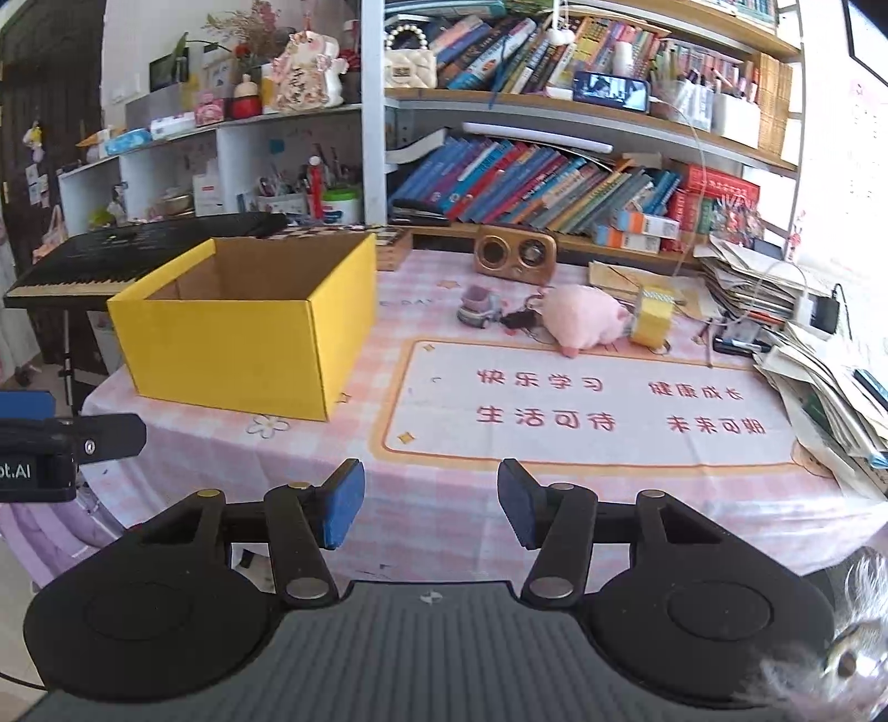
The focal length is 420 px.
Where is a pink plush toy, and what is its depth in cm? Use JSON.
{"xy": [583, 319], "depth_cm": 45.3}
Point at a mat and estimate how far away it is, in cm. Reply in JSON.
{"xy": [583, 405], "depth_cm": 39.7}
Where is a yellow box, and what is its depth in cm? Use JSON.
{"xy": [250, 334], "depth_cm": 32.2}
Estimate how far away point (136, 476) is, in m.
0.426
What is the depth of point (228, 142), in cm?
83.8
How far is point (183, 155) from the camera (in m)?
1.062
